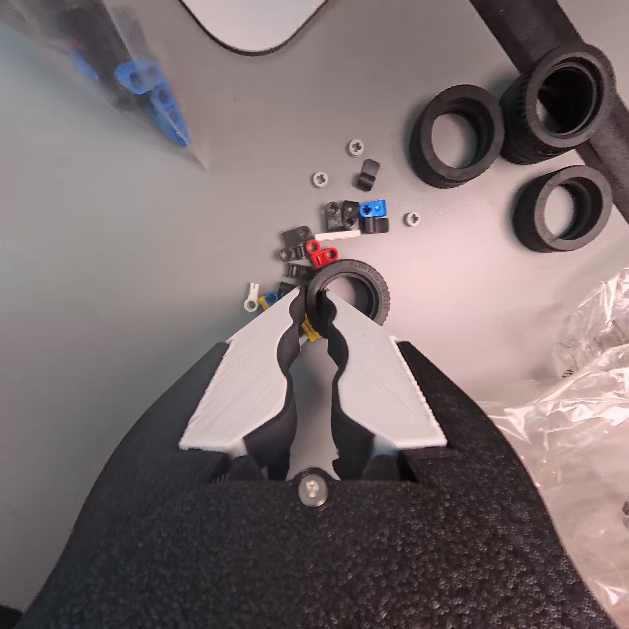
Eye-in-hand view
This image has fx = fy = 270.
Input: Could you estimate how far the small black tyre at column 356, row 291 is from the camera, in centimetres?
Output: 14.9 centimetres.
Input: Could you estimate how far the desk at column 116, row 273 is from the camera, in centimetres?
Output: 14.9 centimetres.
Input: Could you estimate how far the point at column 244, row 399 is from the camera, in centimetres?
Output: 7.4 centimetres.
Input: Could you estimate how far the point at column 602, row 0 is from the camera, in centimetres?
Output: 13.4 centimetres.
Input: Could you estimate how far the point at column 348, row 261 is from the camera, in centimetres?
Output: 13.1 centimetres.
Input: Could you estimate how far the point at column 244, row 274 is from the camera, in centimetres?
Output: 15.2 centimetres.
